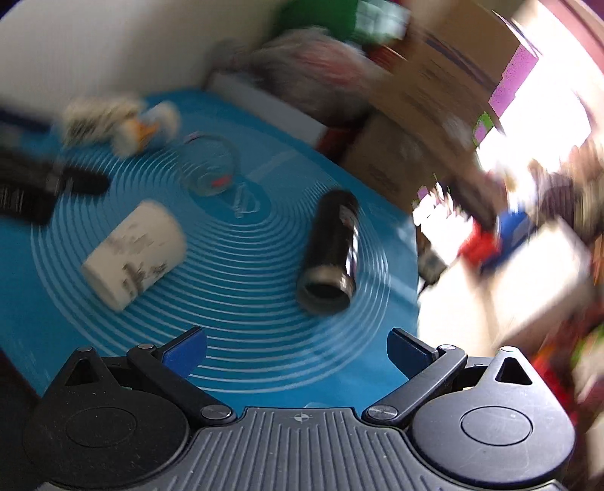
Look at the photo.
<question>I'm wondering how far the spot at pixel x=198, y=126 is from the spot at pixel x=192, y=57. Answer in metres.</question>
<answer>0.253 m</answer>
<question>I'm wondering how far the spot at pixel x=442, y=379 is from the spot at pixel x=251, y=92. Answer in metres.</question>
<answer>0.720 m</answer>
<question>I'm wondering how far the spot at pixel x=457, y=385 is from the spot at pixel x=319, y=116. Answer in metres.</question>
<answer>0.669 m</answer>
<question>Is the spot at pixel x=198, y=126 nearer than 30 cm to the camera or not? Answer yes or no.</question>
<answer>no</answer>
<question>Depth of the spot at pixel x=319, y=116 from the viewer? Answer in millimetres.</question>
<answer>616 mm</answer>
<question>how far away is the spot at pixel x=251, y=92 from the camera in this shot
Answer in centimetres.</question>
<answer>59.6 cm</answer>
